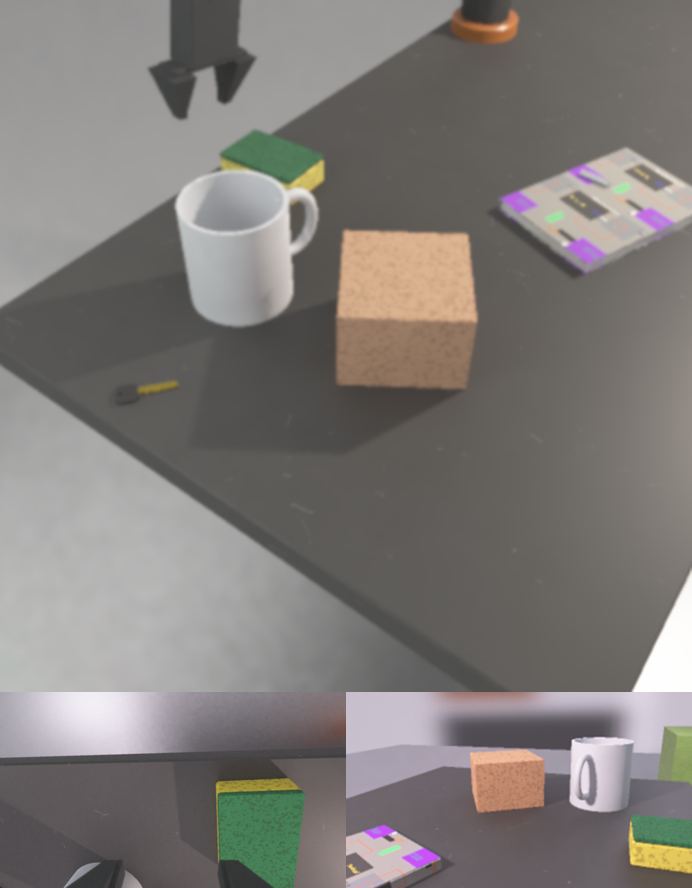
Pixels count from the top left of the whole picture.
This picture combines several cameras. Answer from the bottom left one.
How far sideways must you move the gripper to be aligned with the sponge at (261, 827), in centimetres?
Roughly 6.6cm right for the sponge at (261, 827).
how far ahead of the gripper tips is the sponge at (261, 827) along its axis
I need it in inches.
2.2in more.
